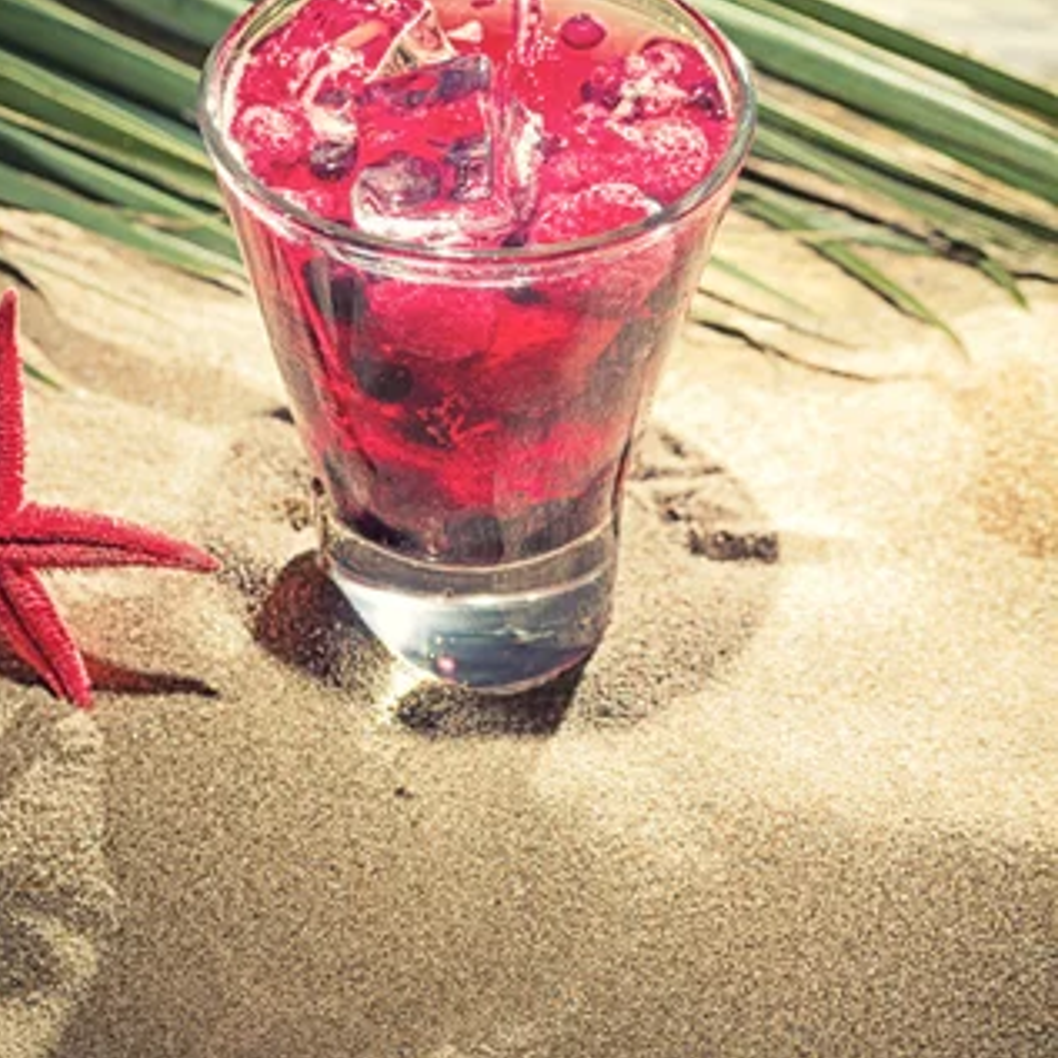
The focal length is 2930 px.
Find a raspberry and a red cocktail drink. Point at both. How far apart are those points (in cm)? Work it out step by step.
Raspberry: pixel (589, 211), depth ≈ 44.0 cm
Red cocktail drink: pixel (472, 275), depth ≈ 43.3 cm
Gap in the image plane ≈ 2.1 cm
Depth gap = 44.0 − 43.3 = 0.7 cm
Distance = √(gap in the image plane² + depth gap²) = √(2.1² + 0.7²) = 2.2 cm
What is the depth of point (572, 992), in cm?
46.0
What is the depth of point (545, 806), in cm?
48.3
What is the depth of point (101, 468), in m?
0.536
